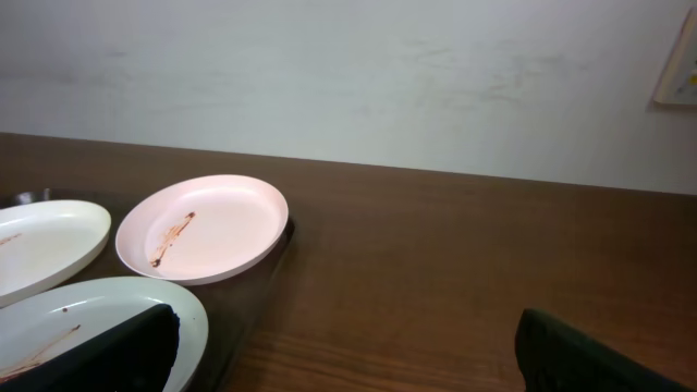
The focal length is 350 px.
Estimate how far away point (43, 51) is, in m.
0.645
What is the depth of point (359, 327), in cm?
31.4
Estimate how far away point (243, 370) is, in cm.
27.4
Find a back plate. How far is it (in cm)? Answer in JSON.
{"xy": [204, 228], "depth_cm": 43.0}
